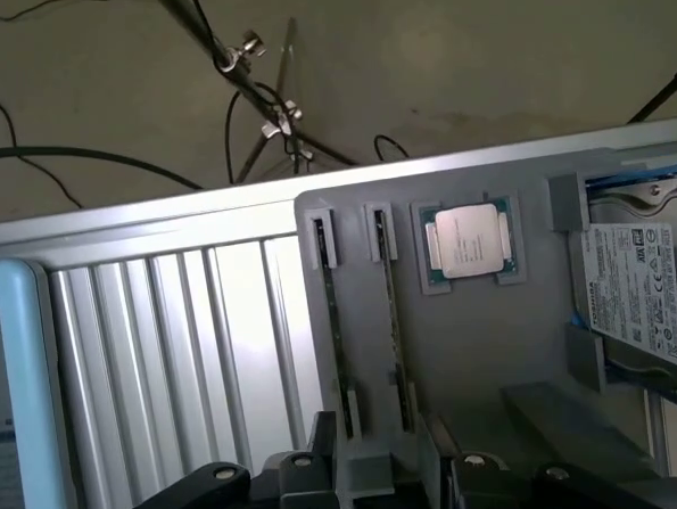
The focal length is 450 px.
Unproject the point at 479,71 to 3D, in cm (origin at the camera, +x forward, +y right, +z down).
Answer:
(111.5, 35.4, -45.9)

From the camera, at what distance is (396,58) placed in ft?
3.671

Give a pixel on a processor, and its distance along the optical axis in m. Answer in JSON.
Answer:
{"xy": [471, 243], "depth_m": 0.270}

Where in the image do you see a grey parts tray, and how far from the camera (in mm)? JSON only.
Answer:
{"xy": [492, 354], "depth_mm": 286}

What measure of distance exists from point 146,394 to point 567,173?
302 millimetres

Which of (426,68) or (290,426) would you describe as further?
(426,68)

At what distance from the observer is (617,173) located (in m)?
0.230

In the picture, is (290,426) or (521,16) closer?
(290,426)

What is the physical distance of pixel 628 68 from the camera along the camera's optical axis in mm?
1099

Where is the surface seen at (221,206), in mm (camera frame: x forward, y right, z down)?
(297, -77, -32)

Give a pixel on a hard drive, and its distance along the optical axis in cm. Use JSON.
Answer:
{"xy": [645, 297], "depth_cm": 20.5}

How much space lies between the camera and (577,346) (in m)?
0.268

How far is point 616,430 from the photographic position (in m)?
0.285

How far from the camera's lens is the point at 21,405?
0.890 feet

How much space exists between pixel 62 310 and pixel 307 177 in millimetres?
189

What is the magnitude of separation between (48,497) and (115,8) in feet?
4.047

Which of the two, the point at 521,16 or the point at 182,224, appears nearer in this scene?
the point at 182,224

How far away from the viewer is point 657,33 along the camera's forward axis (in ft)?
3.584

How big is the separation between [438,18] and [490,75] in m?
0.193

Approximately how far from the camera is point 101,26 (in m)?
1.148
